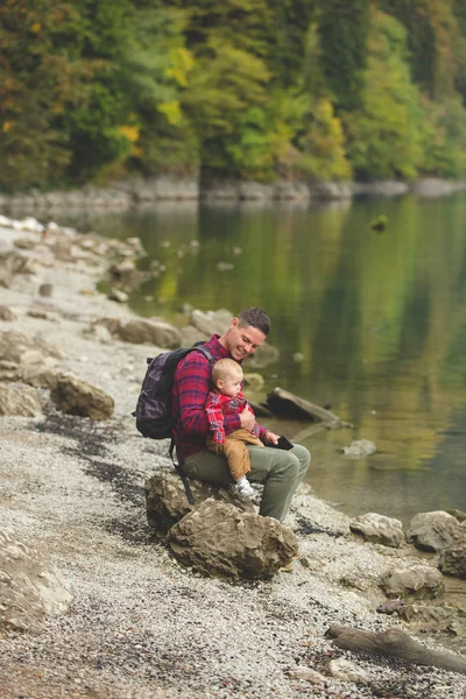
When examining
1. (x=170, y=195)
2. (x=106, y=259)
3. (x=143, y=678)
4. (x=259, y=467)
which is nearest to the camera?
(x=143, y=678)

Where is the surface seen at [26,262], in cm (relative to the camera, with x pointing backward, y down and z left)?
(-2445, -180, 428)

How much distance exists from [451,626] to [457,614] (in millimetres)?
279

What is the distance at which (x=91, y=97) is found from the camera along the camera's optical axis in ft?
187

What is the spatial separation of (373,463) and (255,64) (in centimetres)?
6771

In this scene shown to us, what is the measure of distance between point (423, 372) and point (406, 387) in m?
1.43

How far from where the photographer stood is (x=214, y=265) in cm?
3172

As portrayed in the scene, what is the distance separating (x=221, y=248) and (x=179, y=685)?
1259 inches

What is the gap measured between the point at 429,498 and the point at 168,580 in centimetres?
425

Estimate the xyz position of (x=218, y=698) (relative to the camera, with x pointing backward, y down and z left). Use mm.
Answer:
(-5164, 1526, 64)

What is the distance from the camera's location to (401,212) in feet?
218

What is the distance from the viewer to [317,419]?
13242 mm

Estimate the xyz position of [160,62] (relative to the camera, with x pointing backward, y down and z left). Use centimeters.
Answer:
(-6531, -1588, 403)

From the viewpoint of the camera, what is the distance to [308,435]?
41.2 ft

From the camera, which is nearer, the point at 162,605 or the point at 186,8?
the point at 162,605

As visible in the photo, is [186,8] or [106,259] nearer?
[106,259]

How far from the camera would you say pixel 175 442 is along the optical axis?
7.50 metres

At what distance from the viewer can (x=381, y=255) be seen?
122 ft

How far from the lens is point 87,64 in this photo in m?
51.8

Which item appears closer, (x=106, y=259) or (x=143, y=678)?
(x=143, y=678)

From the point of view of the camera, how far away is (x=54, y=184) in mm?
58562

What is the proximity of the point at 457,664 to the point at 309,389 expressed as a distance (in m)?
9.57

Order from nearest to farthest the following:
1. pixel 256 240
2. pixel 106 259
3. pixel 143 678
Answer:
pixel 143 678
pixel 106 259
pixel 256 240
